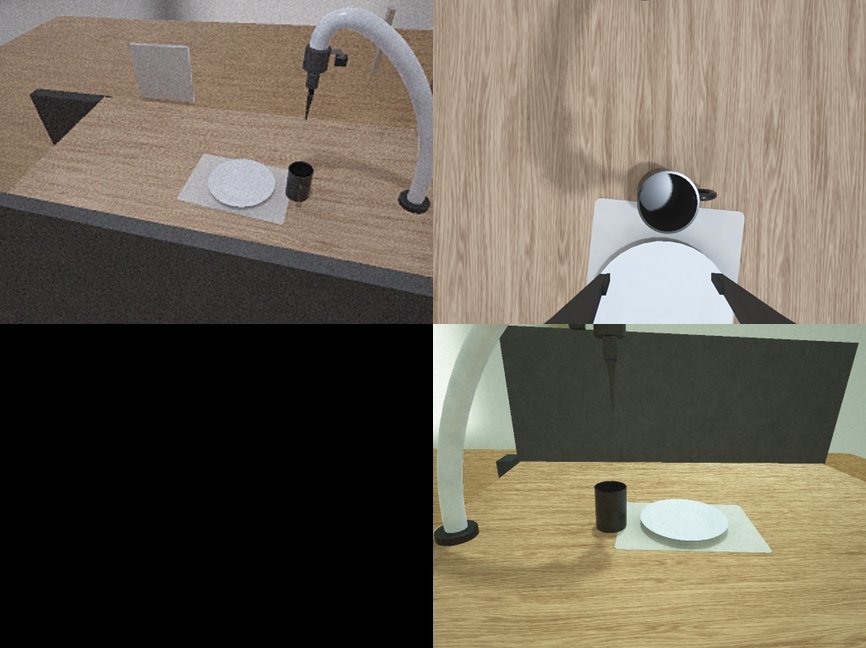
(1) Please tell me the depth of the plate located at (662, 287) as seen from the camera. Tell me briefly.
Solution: That's 45.6cm.
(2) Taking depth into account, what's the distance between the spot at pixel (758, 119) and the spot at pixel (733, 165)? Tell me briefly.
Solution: My estimate is 9.1cm.
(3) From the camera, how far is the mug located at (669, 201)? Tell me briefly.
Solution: About 45.5cm from the camera.
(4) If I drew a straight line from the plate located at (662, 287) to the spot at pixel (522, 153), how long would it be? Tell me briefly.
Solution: ~33.2cm
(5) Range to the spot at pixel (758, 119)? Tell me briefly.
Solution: The spot at pixel (758, 119) sits about 46.7cm away.
